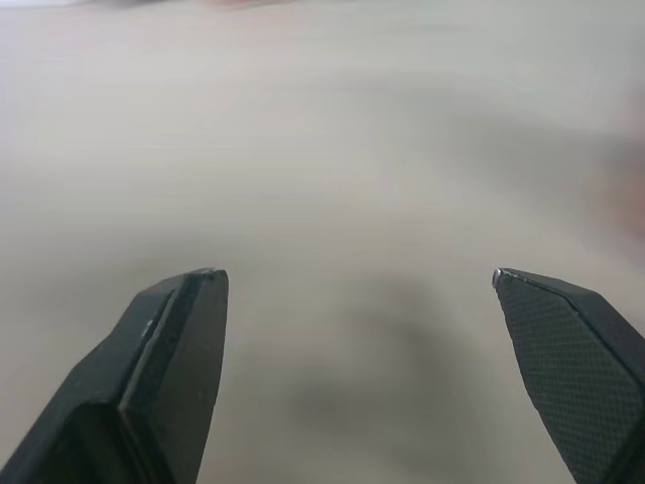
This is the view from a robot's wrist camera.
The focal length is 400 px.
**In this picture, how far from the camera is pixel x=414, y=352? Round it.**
11 cm

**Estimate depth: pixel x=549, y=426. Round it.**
8 cm

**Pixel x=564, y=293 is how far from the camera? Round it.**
7 cm

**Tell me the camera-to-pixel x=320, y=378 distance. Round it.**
11 cm

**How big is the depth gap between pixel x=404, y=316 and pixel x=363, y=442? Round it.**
3 cm

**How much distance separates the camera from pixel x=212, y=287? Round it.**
8 cm

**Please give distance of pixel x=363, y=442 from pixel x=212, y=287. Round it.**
5 cm

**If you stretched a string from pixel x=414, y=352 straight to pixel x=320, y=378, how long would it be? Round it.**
3 cm

